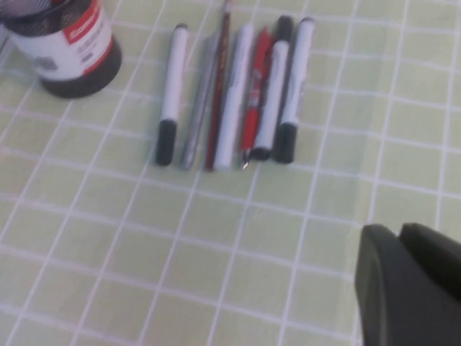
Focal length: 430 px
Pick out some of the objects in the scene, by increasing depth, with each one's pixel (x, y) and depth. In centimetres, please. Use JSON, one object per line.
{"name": "white marker", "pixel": [284, 146], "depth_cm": 35.8}
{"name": "white marker", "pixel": [263, 144], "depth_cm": 35.9}
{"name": "white marker", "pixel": [233, 107], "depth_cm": 37.9}
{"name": "brown pencil", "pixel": [216, 114], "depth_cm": 38.7}
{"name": "white marker", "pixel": [171, 101], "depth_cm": 39.0}
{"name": "red pen", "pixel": [260, 70], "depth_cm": 39.6}
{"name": "silver pen", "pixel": [209, 63], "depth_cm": 41.2}

